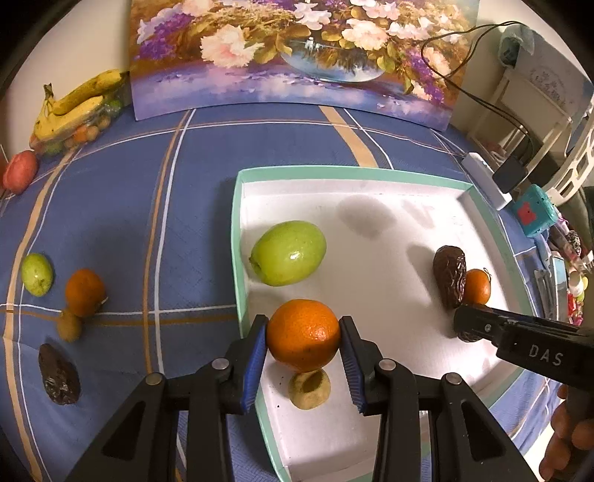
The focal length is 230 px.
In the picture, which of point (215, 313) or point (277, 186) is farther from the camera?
point (277, 186)

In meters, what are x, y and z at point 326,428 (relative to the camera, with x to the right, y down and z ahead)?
(0.017, 0.106, 0.115)

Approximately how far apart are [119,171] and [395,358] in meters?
0.320

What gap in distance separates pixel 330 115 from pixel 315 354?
12.52 inches

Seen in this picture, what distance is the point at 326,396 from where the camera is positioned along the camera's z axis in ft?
0.364

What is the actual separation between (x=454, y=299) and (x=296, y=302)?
14.0cm

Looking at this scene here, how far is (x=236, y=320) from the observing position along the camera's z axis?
141 millimetres

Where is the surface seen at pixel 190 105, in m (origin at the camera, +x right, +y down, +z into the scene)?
(-0.161, -0.228, 0.248)

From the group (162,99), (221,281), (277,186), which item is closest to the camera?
(221,281)

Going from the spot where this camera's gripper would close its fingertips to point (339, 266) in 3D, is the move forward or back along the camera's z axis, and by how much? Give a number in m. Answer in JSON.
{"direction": "forward", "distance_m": 0.039}

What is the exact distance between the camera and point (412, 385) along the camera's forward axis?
0.060m

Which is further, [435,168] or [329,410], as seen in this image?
[435,168]

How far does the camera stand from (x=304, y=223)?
14.5cm

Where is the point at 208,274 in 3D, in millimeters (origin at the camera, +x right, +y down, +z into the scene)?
(-65, 10, 152)

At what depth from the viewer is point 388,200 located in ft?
0.704

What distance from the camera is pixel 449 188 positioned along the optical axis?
0.229 m

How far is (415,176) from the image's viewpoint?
20.6 cm

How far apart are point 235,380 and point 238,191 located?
128 millimetres

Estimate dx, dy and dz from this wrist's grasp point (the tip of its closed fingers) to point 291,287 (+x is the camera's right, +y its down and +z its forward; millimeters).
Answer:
(-5, -16, 25)

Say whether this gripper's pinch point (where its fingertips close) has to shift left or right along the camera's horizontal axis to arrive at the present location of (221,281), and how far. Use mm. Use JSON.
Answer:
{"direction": "left", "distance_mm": 55}

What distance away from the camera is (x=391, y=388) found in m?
0.061

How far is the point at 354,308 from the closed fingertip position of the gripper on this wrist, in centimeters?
4.7

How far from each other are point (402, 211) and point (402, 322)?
114mm

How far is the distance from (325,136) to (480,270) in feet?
0.734

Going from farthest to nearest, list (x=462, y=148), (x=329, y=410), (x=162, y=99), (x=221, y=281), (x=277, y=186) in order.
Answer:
1. (x=462, y=148)
2. (x=162, y=99)
3. (x=277, y=186)
4. (x=221, y=281)
5. (x=329, y=410)

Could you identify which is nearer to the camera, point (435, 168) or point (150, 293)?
point (150, 293)

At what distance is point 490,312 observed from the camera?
11.0cm
